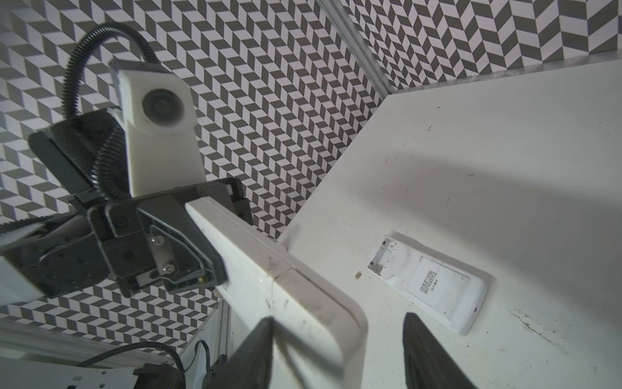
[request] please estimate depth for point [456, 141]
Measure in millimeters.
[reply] 332 millimeters from the camera.
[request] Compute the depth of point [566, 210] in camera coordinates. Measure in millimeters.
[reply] Estimated at 197 millimeters.
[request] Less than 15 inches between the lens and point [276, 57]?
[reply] Nope
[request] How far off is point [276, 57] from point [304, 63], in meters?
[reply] Roughly 0.075 meters.
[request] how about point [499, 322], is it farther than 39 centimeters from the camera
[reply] Nope
